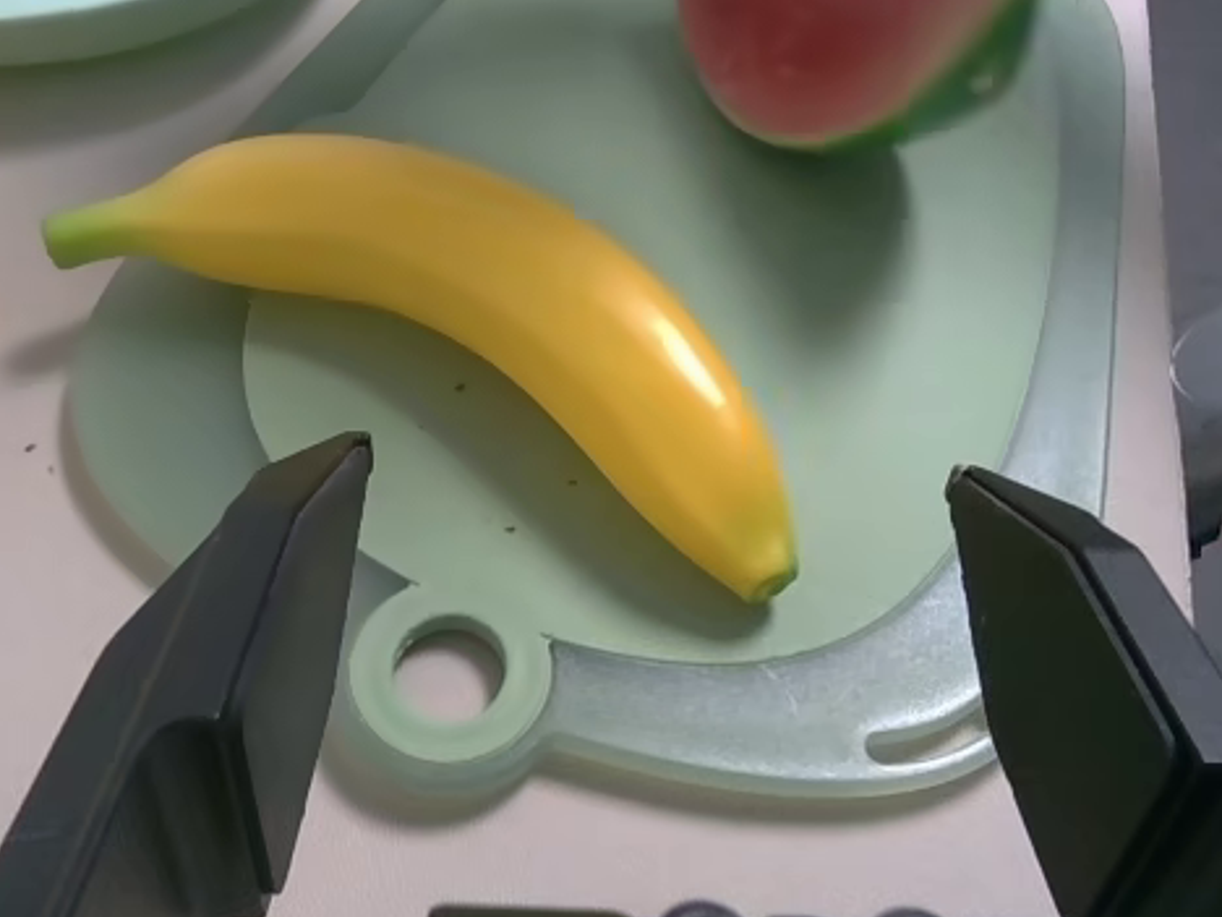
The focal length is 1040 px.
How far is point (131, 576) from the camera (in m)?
0.18
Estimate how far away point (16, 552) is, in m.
0.19
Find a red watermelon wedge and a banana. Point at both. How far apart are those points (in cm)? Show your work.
Red watermelon wedge: pixel (849, 11), depth ≈ 22.3 cm
Banana: pixel (403, 231), depth ≈ 20.1 cm
Difference across the image ≈ 10.7 cm
Depth difference = 22.3 − 20.1 = 2.2 cm
Distance = √(difference across the image² + depth difference²) = √(10.7² + 2.2²) = 10.9 cm
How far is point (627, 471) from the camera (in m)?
0.19
